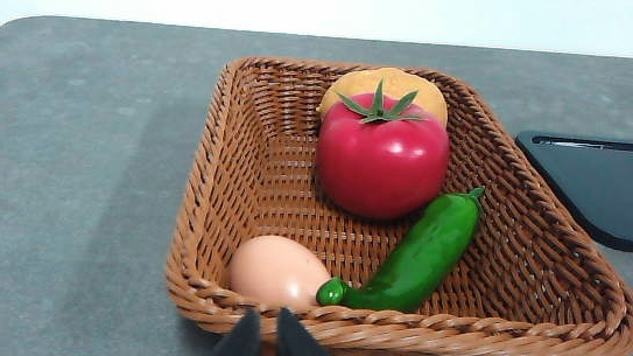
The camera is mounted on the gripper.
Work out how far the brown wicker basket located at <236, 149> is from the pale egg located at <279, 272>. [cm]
12.0cm
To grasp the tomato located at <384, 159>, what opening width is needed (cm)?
7.9cm
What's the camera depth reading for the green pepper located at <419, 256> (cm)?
27.6cm
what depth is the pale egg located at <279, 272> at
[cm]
24.1cm
